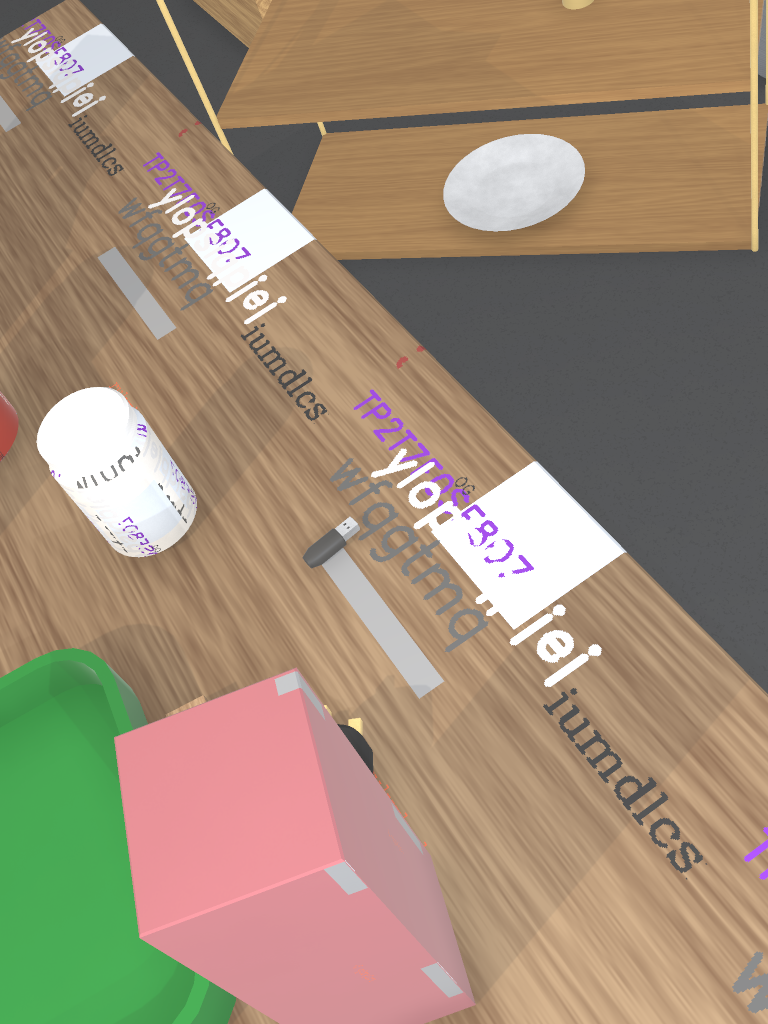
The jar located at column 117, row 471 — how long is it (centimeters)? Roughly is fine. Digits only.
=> 11
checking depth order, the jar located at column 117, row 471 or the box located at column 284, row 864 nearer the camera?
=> box
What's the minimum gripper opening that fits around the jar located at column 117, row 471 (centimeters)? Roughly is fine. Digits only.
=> 6
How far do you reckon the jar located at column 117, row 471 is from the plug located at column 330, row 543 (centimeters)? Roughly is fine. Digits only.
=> 13
